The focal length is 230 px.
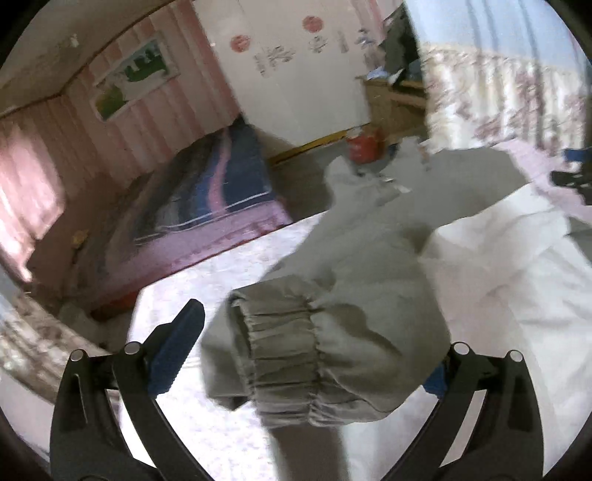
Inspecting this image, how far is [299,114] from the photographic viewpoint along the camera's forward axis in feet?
7.06

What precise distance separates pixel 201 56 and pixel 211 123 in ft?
3.05

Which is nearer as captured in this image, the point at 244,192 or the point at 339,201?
the point at 339,201

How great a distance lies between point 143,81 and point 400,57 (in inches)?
110.67

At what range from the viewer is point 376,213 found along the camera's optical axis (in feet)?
0.89

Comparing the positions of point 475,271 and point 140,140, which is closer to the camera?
point 475,271

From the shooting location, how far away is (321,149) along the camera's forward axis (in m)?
2.33

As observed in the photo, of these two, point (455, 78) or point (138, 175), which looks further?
point (138, 175)

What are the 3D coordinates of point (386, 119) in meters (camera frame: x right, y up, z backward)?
(0.716, 0.943, -1.559)

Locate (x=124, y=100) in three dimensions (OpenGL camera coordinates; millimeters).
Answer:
(-2211, 1758, -1884)

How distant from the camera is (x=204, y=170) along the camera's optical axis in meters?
1.46

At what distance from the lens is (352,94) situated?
2079 millimetres

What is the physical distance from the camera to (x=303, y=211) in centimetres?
163.3

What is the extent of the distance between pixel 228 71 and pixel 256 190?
1593 millimetres

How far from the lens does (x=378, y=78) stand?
1.28m

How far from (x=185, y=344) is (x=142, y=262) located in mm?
1424

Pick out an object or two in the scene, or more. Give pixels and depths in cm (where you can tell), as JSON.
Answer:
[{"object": "wooden desk", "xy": [392, 100], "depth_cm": 134.9}, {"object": "elastic cuff", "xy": [296, 352]}, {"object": "red container", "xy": [365, 146], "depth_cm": 174.8}]

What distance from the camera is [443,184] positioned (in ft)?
0.89
